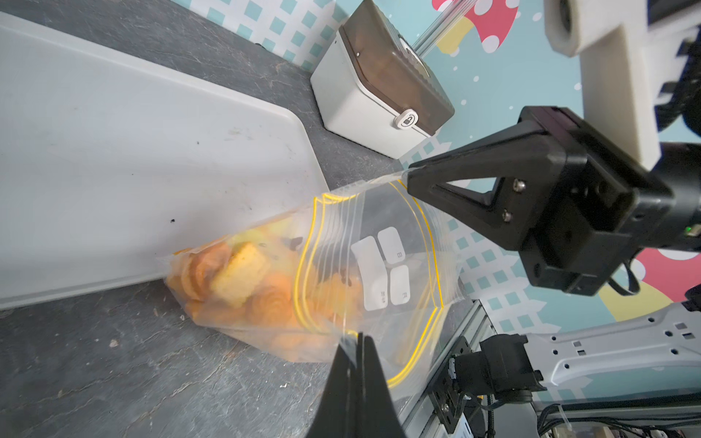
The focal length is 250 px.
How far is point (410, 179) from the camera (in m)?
0.167
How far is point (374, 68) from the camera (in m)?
0.479
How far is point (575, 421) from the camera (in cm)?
58.1
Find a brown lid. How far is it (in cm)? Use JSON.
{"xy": [393, 72], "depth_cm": 48.5}
